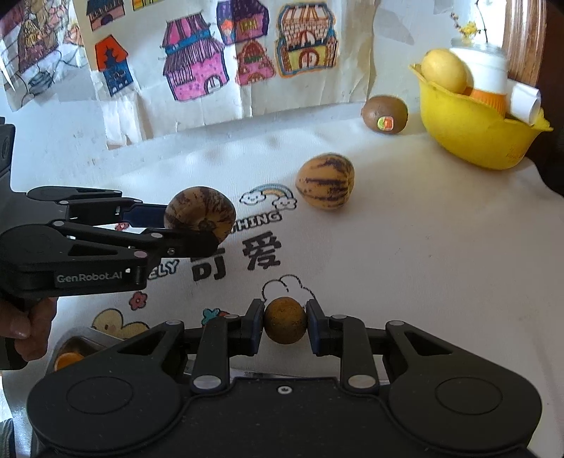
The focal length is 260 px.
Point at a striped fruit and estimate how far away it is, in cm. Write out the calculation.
Position in the image: (326, 178)
Edges: (298, 171), (352, 189)
Apparent span = √((352 - 298)² + (189 - 171)²) = 57 px
Physical span ≈ 4.9 cm
Depth = focal length · physical span / apparent span = 260 · 4.9 / 57 = 22.4 cm
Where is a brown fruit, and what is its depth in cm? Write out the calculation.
Position in the image: (284, 315)
Edges: (285, 297), (285, 344)
Apparent span = 344 - 297 = 47 px
Physical span ≈ 2.5 cm
Depth = focal length · physical span / apparent span = 260 · 2.5 / 47 = 13.8 cm
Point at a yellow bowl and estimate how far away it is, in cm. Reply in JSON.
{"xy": [467, 126], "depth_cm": 22.7}
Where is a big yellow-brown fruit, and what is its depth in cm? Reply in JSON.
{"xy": [198, 207], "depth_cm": 17.0}
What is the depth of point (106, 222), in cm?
16.8
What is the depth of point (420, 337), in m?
0.077
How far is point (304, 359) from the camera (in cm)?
16.2
